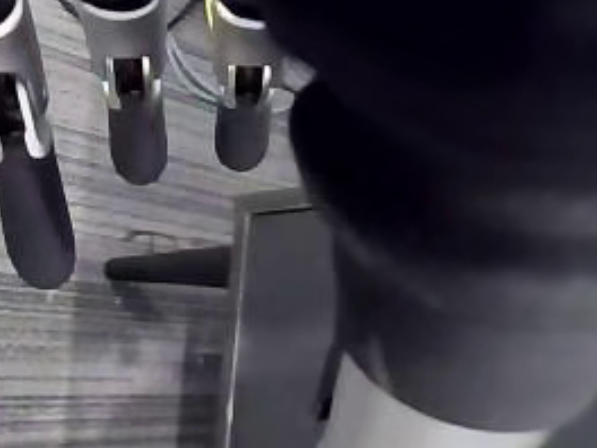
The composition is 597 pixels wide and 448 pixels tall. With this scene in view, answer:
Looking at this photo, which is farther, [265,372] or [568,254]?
[265,372]

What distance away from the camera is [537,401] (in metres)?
0.073

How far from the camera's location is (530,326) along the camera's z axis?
6.2 centimetres

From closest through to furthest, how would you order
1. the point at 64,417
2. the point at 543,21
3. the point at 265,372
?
the point at 543,21 < the point at 265,372 < the point at 64,417

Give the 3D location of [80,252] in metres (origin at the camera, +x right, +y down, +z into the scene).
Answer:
(-0.213, 0.027, 0.644)

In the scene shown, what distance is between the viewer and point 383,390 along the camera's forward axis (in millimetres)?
77

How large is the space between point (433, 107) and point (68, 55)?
2.135 ft

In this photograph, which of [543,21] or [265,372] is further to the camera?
[265,372]

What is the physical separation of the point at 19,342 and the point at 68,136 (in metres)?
0.200

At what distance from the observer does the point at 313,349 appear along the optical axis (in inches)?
16.71

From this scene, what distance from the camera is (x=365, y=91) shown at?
0.056 meters

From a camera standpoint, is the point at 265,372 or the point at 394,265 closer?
the point at 394,265

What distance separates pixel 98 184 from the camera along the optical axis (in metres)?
0.661

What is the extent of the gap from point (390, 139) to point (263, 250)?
0.418 meters

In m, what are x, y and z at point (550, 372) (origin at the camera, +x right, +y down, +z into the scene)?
(0.025, 0.015, 0.069)

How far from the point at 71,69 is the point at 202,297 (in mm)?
276

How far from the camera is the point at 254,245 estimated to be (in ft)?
1.568

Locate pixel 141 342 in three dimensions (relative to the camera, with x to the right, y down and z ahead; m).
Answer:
(-0.165, 0.123, 0.688)

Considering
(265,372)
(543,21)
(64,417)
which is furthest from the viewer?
(64,417)

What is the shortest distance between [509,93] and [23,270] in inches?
3.98

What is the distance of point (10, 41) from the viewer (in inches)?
4.09

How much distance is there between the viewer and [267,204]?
47.7cm

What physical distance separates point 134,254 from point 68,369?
0.446 feet
